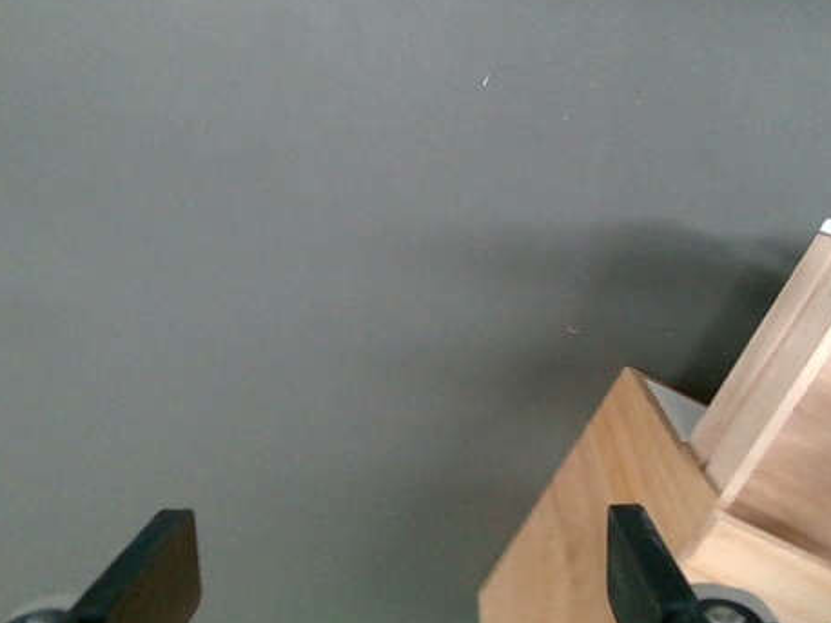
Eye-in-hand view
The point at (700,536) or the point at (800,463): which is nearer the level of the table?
the point at (800,463)
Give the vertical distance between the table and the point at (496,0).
0.0 centimeters
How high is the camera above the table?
53.6 centimeters
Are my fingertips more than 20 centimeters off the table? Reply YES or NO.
YES
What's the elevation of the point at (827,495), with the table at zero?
12.1 centimeters
